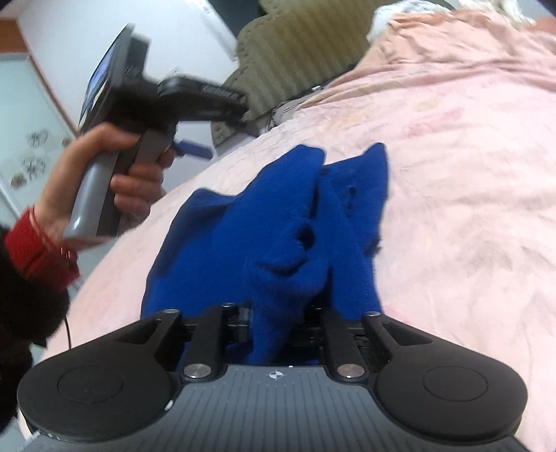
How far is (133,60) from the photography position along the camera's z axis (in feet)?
0.580

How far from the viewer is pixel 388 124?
29.9cm

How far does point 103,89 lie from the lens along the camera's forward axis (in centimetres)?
16.0

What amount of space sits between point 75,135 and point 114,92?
177.3 centimetres

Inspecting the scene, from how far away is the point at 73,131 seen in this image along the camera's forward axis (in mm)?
1295

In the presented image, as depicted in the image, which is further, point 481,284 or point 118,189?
point 118,189

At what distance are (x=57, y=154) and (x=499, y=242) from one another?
1818 mm

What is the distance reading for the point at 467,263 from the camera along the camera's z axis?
0.109 m

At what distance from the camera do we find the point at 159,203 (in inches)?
33.26

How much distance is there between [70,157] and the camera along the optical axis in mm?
155

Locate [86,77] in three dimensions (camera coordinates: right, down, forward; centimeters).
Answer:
(-127.2, -100.8, 118.4)

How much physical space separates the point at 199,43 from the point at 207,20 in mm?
170

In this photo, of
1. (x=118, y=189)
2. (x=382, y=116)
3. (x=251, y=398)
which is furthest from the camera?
(x=382, y=116)

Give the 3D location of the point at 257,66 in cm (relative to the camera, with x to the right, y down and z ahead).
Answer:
(-11.6, -91.5, 130.2)

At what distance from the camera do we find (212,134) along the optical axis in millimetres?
1471

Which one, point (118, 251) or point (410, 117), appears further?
point (118, 251)

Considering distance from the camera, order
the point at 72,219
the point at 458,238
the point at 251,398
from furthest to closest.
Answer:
the point at 72,219 > the point at 458,238 > the point at 251,398

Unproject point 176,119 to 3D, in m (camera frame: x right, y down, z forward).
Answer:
(-0.096, -0.102, 0.221)

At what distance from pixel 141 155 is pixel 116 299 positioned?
28.8 centimetres

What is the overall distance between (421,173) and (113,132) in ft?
0.833

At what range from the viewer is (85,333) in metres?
0.334

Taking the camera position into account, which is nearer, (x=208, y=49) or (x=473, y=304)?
(x=473, y=304)

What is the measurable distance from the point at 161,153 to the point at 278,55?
1.395 metres
